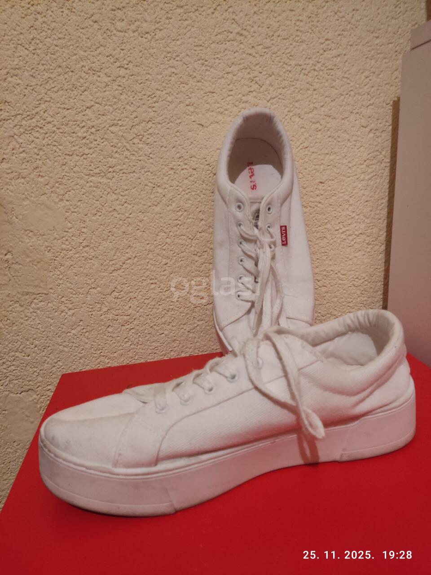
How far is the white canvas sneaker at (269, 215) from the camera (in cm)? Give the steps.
Opposite edges: (255, 108), (255, 336)
True size across the view: about 24.2 cm
Size in pixels = 336 - 108 = 228 px
Focal length: about 410 px
Depth = focal length * true size / size in pixels = 410 * 24.2 / 228 = 43.5 cm
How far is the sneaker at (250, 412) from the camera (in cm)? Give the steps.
Opposite edges: (40, 472), (411, 371)
True size across the view: about 28.8 cm
Size in pixels = sqrt((411 - 40)^2 + (472 - 371)^2) = 385 px
Depth = focal length * true size / size in pixels = 410 * 28.8 / 385 = 30.7 cm
